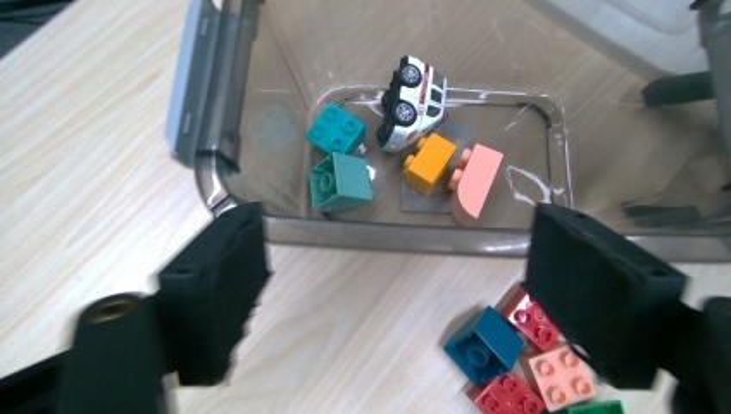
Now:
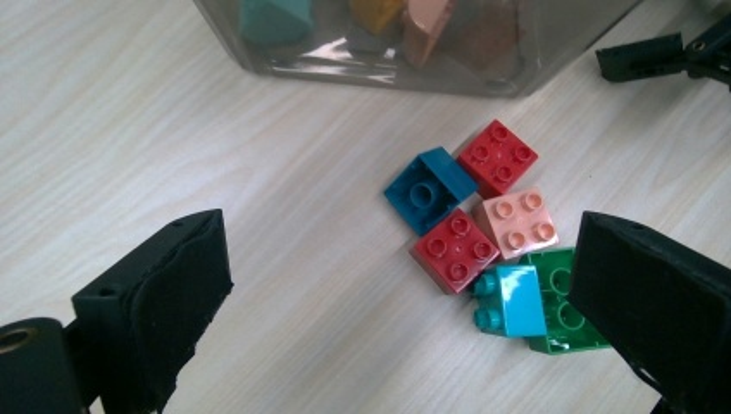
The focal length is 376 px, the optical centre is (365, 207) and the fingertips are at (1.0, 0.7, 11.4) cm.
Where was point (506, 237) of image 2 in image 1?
[549, 393]
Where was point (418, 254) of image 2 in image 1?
[475, 402]
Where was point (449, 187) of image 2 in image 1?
[499, 356]
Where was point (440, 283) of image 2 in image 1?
out of view
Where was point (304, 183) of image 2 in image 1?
[375, 337]
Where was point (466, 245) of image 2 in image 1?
[516, 402]
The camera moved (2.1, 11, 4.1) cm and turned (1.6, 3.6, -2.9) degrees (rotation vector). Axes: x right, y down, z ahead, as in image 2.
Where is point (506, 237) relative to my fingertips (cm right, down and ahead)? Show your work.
Match in image 1: (549, 393)
Lens distortion: small
Corrected for the turn = (549, 393) rotated by (-1.6, -3.6, 2.9) degrees = (513, 409)
Parallax in y = 409 - 237 = 172 px
Pixels from centre = 409 - 207 = 202 px
Depth = (focal length · move down - pixels from centre · move ahead) / parallax = (376 · 11 - 202 · 4.1) / 172 = (4136 - 828.2) / 172 = 3307.8 / 172 = 19.2 cm
Right of the camera = (x - centre x) · depth / focal length = (506 - 365) · 19.2 / 376 = 7.2 cm
Down from the camera = (y - centre y) · depth / focal length = (237 - 207) · 19.2 / 376 = 1.5 cm
Offset = (right, down, depth) - fingertips = (7.2, 1.5, 19.2) - (1.0, 0.7, 11.4) = (6.2, 0.8, 7.8) cm
Would closing now pinch that exact spot? no
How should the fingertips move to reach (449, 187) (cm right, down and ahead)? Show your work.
Match in image 1: (499, 356)
Lens distortion: small
Corrected for the turn = (499, 356) rotated by (-1.6, -3.6, 2.9) degrees = (466, 371)
Parallax in y = 371 - 187 = 184 px
Pixels from centre = 371 - 207 = 164 px
Depth = (focal length · move down - pixels from centre · move ahead) / parallax = (376 · 11 - 164 · 4.1) / 184 = (4136 - 672.4) / 184 = 3463.6 / 184 = 18.8 cm
Right of the camera = (x - centre x) · depth / focal length = (449 - 365) · 18.8 / 376 = 4.2 cm
Down from the camera = (y - centre y) · depth / focal length = (187 - 207) · 18.8 / 376 = -1.0 cm
Offset = (right, down, depth) - fingertips = (4.2, -1.0, 18.8) - (1.0, 0.7, 11.4) = (3.2, -1.7, 7.4) cm
Would closing now pinch that exact spot? no
